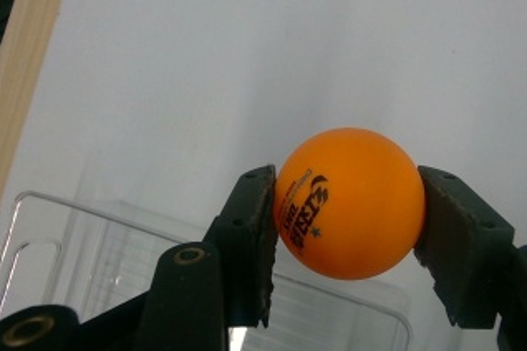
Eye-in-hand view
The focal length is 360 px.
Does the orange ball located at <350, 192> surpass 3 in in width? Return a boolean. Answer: false
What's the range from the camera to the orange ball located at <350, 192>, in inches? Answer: about 2.9 in
